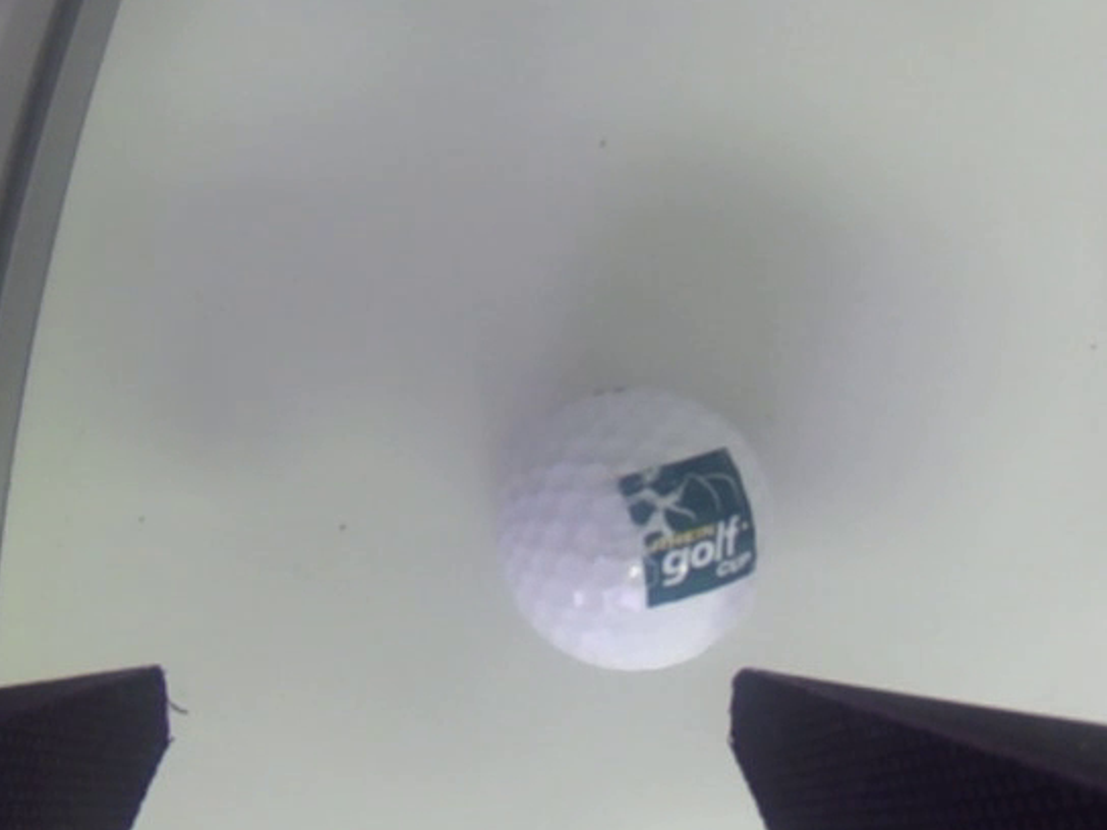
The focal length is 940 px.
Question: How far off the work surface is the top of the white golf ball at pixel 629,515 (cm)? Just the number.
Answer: 4.3

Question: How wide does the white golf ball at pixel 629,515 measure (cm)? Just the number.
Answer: 3.6

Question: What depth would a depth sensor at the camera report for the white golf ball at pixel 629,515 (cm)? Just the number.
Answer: 12.3

